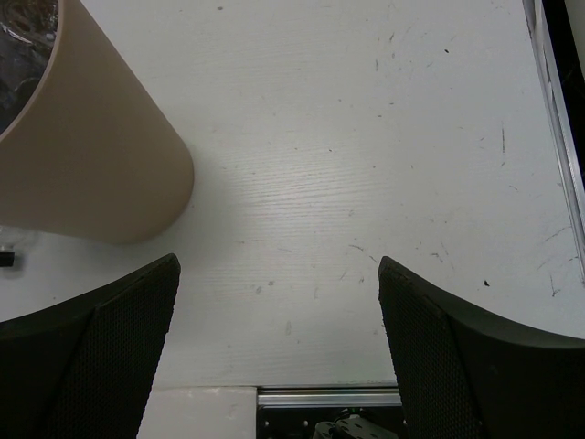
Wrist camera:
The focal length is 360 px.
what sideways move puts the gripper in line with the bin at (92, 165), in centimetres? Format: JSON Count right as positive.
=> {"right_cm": -13.5}
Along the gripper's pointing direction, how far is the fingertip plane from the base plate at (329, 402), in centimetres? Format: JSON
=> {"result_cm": 0.8}
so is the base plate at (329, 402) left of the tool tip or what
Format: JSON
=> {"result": false}
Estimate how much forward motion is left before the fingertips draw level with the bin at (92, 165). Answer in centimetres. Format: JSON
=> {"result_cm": 10.8}
